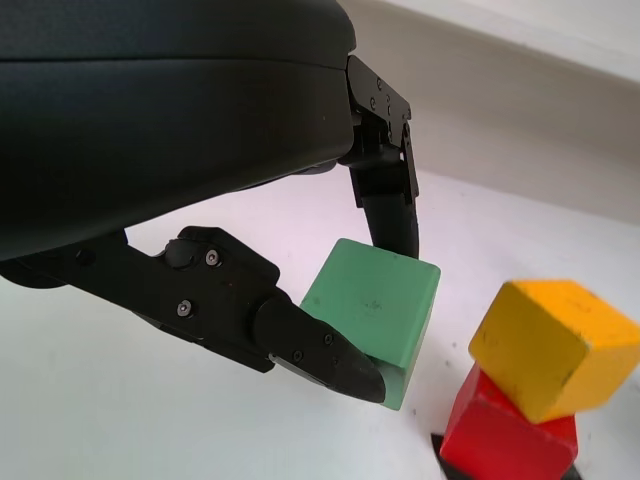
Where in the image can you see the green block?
[376,310]

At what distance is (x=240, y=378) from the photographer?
212 millimetres

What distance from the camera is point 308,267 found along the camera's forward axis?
0.987 feet

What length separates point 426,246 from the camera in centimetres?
34.5

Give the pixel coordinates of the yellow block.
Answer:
(555, 344)
